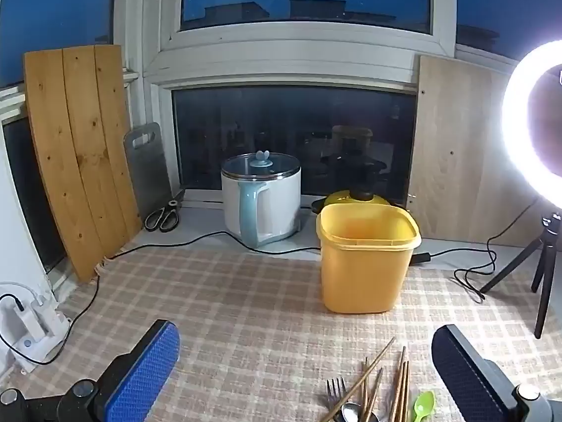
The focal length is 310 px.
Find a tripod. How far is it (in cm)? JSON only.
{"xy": [545, 272], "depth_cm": 39.3}
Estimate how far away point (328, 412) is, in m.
0.32
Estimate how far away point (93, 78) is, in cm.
43.6
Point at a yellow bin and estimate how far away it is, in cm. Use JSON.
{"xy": [369, 243], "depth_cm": 38.9}
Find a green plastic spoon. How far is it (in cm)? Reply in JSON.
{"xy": [424, 405], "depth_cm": 31.6}
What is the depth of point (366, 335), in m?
0.43
